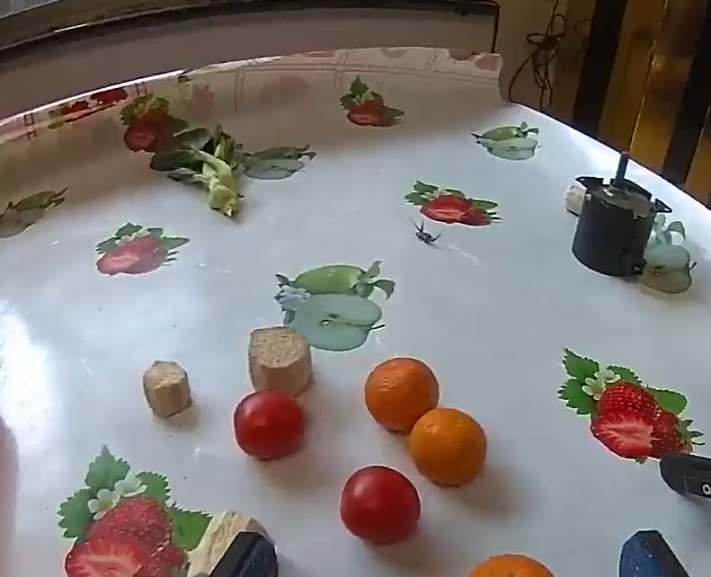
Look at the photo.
[request] Measure the surface at (266, 123) to the surface at (608, 77), straight line. [centimeters]
[reply] 111.0
[request] Work out how far the surface at (338, 180) is from the camera's viewpoint. [centimeters]
[reply] 52.0
[request] depth of the surface at (339, 574)
[centimeters]
[reply] 20.1
[request] How far is the surface at (25, 220) away from the surface at (338, 180), in centimeters?
[reply] 31.7
[request] How far away from the viewer does the surface at (608, 77) sit, in centimeters?
[reply] 132.8
[request] Compared with the surface at (122, 12), is the surface at (25, 220) farther from the camera? (yes/no)
[reply] no
[request] In the actual world, the surface at (351, 442) is how far from the surface at (122, 12), in centimeters?
[reply] 136.3
[request] Can you tell how far the surface at (266, 123) is from the camera, in centimeters?
[reply] 63.3
